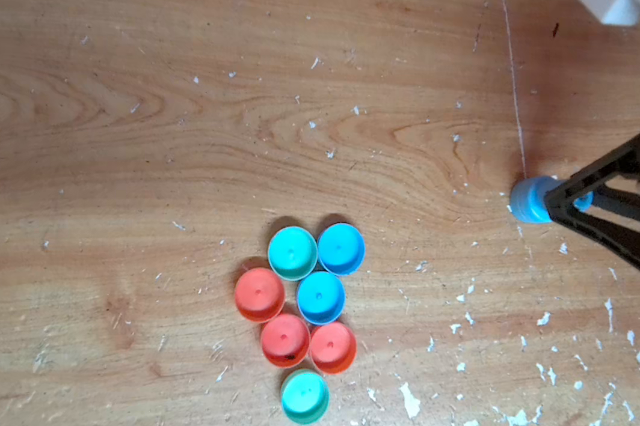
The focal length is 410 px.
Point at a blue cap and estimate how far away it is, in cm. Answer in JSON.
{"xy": [320, 298], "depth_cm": 22.0}
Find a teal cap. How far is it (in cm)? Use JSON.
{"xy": [293, 248], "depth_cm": 21.6}
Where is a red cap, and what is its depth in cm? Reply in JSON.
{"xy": [284, 338], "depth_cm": 21.6}
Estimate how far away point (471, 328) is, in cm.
24.6
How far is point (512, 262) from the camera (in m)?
0.25
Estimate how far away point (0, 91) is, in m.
0.19
